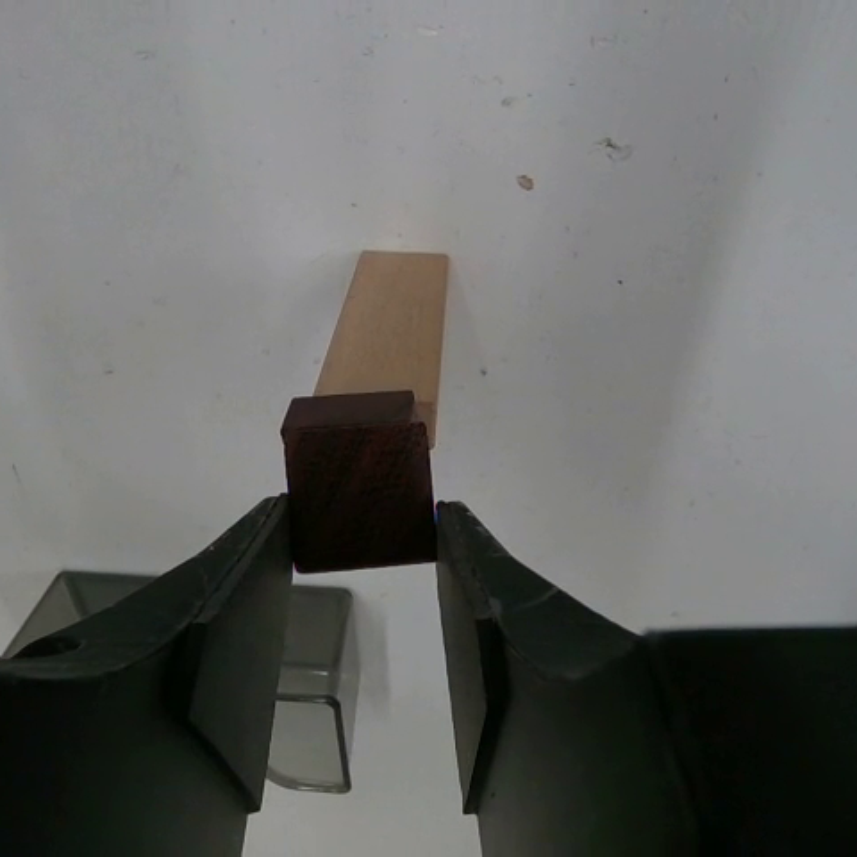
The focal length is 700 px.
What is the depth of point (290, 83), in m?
0.206
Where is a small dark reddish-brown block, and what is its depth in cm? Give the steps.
Pixel: (357, 463)
Opposite edges: (351, 395), (365, 566)
Apparent size = sqrt((365 - 351)**2 + (566 - 395)**2) = 172 px
True size ~ 3.7 cm
Depth = focal length * true size / apparent size = 700 * 3.7 / 172 = 15.1 cm
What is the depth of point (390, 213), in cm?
22.7
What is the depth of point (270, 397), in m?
0.277
